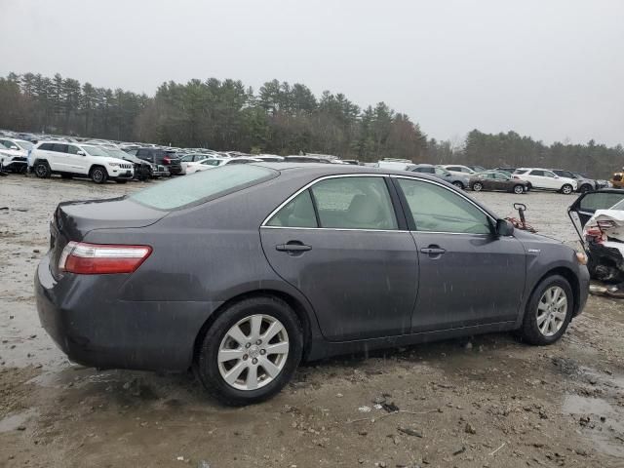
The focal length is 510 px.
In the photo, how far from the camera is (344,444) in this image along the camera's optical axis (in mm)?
2963

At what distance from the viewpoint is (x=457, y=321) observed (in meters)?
4.10

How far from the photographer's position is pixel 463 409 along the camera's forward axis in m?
3.46

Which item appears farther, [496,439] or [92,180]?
[92,180]

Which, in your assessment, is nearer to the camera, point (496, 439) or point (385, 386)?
point (496, 439)

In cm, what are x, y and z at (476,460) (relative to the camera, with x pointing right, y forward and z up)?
(93, 289, -128)

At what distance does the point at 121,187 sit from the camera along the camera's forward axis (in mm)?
20906

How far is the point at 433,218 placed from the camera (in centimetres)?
412

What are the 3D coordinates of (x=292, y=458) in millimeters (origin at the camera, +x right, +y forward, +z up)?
(-109, 2791, -1230)

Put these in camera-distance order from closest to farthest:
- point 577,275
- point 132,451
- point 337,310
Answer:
1. point 132,451
2. point 337,310
3. point 577,275

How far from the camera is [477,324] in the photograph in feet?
13.9

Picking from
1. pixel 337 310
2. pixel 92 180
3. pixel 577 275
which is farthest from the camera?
pixel 92 180

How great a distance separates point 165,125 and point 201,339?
7946 cm

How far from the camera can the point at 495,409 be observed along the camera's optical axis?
350cm

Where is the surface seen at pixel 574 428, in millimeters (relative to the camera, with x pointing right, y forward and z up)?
(1715, 3328, -1270)

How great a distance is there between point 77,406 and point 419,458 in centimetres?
212

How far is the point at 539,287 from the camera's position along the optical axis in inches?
182

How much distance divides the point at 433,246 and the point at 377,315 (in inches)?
28.2

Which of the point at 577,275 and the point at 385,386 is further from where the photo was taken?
the point at 577,275

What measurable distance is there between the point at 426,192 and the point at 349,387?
168cm

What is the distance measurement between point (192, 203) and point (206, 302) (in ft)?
2.26

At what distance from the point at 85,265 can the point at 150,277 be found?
14.3 inches

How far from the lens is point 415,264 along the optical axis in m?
3.81
